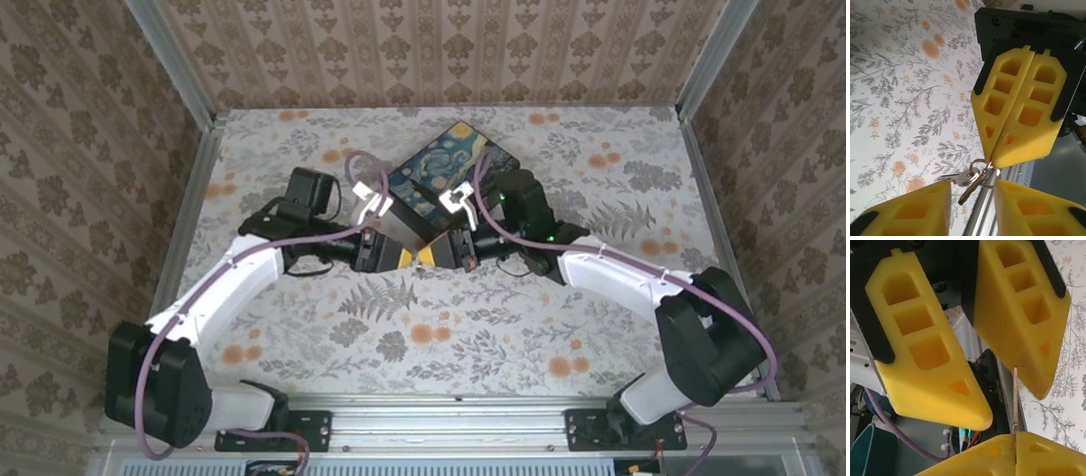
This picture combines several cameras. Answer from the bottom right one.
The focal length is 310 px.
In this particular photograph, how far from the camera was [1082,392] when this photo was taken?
13.29 inches

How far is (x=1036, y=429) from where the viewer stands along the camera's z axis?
38.0 cm

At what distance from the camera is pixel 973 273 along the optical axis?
13.2 cm

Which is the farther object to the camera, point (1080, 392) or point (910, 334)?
point (1080, 392)

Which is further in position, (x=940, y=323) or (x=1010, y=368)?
(x=1010, y=368)

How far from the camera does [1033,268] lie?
0.374 feet

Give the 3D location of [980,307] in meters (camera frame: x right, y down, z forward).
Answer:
(0.006, -0.023, 0.139)

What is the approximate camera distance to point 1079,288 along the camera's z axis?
0.405m

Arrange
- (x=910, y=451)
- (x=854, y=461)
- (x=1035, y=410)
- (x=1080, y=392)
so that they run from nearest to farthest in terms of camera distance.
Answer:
(x=1080, y=392) < (x=1035, y=410) < (x=910, y=451) < (x=854, y=461)

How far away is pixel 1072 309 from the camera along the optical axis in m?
0.401

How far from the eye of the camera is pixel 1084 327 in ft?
1.216

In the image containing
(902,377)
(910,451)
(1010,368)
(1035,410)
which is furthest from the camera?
(910,451)

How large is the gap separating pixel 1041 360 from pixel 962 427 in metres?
0.035

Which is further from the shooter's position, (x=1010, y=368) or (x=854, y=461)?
(x=854, y=461)

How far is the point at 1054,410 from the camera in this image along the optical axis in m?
0.365

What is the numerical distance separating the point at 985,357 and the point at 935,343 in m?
0.438

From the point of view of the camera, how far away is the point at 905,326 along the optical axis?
0.106 metres

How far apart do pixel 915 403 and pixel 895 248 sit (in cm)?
5.3

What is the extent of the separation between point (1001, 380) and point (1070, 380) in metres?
0.139

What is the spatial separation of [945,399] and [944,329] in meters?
0.022

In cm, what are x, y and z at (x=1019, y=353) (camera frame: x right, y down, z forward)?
(1.9, -0.2, 11.6)

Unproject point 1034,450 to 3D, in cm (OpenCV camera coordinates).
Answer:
(1.7, 2.4, 8.2)
